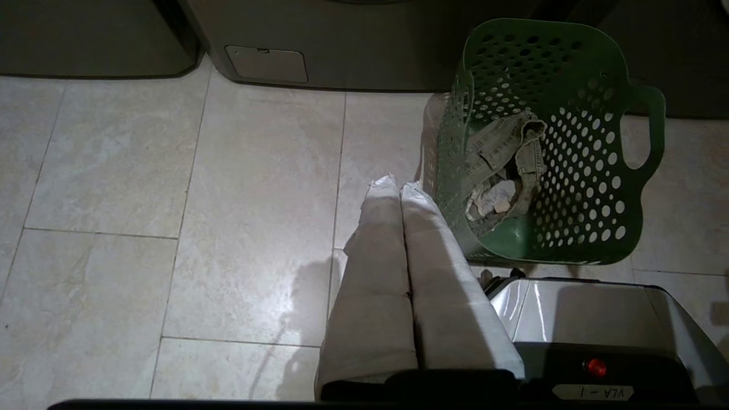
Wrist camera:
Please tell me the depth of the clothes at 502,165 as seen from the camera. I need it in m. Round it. ~0.81m
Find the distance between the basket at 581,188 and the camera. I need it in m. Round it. ~0.69m
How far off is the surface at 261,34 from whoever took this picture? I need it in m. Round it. ~0.75m
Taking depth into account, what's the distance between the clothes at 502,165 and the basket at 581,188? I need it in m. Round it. ~0.17m
